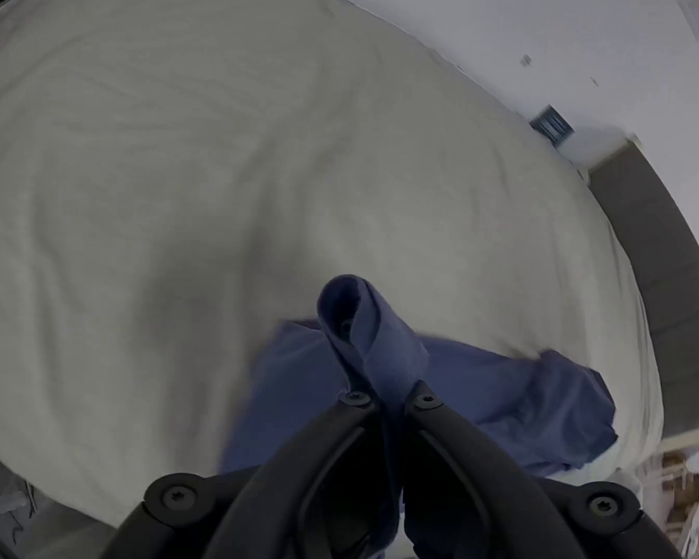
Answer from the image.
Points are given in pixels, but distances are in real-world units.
the point at column 272, row 160 distance from the point at column 505, row 229 = 370 mm
closer to camera (the point at column 385, row 20 vs the point at column 505, row 229) = the point at column 505, row 229
viewer distance to the point at column 315, row 95 = 353 mm
distance from camera to the point at column 272, row 160 = 287 mm
